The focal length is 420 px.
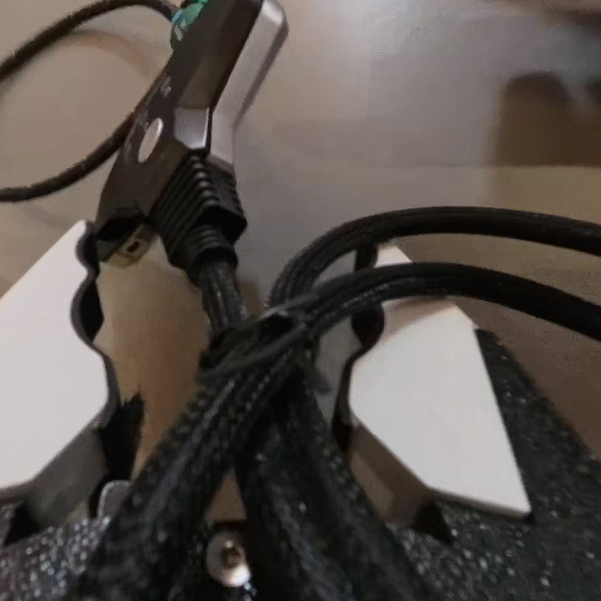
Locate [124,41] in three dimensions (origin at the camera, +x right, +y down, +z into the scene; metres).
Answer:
(-0.096, -0.141, 0.206)

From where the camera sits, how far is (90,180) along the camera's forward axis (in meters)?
0.19

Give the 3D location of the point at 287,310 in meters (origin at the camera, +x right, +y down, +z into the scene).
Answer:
(-0.004, 0.002, 0.096)

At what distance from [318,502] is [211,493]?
14 millimetres

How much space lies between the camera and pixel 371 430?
0.241 feet

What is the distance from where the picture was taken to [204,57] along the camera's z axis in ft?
0.38

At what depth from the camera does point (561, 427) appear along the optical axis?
0.08 meters

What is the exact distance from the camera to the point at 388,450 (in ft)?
0.23

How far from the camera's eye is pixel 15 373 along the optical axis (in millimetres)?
71

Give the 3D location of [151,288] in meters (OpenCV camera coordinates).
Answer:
(-0.066, -0.006, 0.175)

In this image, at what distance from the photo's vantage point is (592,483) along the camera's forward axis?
7.3 centimetres

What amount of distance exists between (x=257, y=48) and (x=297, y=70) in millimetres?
85

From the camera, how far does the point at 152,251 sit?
0.18m

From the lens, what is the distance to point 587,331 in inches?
4.50
